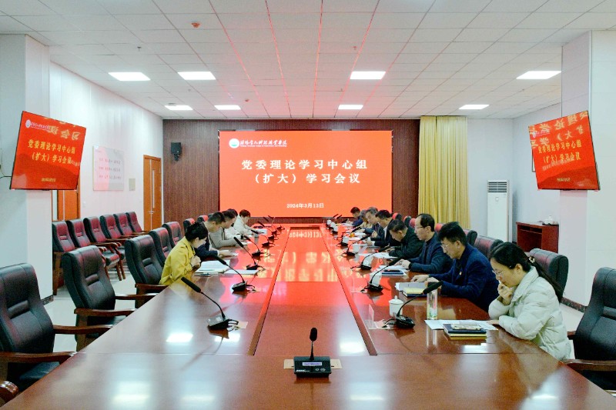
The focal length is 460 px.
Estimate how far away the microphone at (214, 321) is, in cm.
265.0
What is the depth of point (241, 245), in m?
4.608
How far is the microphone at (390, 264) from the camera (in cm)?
342.2
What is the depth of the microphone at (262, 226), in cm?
737.7
